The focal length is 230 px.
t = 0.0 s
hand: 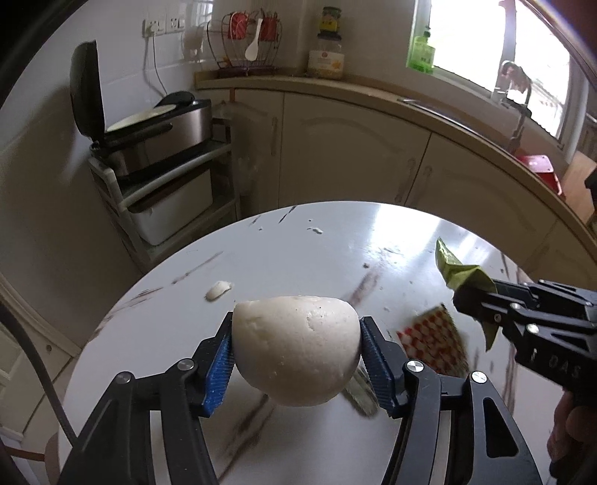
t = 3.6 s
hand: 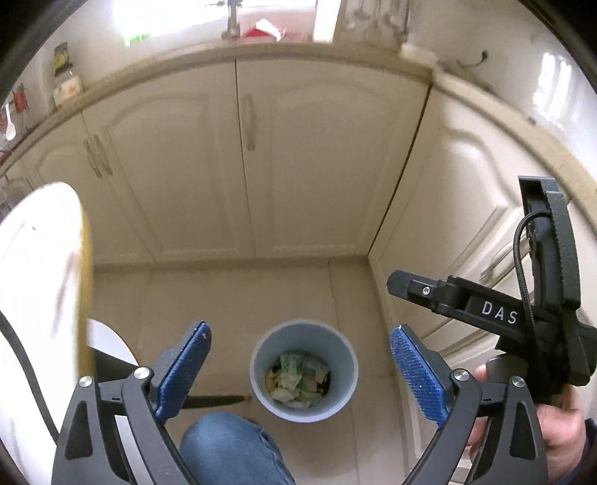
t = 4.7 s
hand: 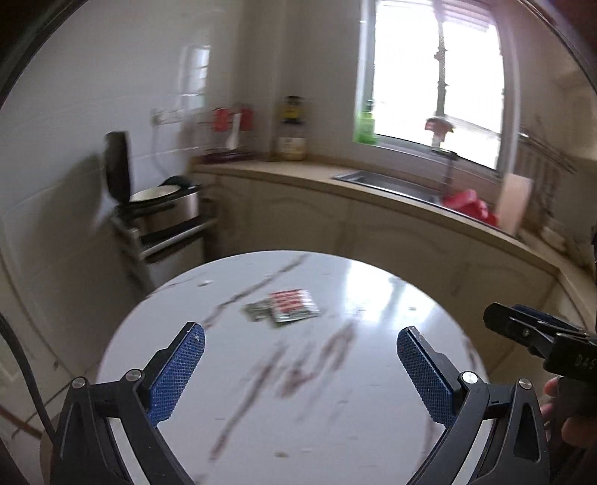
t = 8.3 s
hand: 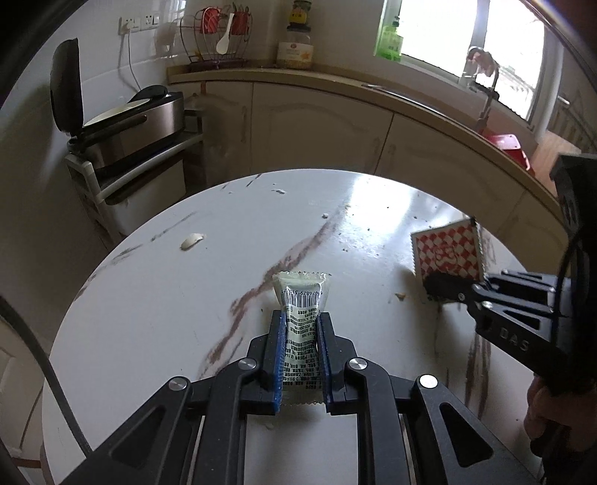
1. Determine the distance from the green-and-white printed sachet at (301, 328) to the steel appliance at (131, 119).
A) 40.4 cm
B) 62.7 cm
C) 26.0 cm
B
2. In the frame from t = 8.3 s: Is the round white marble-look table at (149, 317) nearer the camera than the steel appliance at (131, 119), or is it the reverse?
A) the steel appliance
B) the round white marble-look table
B
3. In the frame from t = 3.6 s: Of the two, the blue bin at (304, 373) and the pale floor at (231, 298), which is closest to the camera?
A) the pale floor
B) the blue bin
B
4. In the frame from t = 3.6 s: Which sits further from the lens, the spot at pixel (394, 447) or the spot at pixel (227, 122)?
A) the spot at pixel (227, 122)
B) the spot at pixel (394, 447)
B
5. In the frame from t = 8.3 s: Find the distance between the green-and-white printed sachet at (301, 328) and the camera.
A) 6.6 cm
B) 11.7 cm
B
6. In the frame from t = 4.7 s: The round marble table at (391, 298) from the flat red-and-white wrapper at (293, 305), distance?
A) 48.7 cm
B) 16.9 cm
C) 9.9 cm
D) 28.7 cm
B
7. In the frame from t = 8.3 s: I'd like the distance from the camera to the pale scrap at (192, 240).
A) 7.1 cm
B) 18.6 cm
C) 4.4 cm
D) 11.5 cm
B
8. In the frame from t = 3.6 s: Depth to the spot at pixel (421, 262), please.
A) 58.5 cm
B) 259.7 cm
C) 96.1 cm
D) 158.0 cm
A
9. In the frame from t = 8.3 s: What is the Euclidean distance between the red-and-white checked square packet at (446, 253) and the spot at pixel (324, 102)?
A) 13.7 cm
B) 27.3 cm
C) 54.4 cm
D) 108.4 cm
C
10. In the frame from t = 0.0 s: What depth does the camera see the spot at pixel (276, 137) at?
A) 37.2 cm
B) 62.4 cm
B
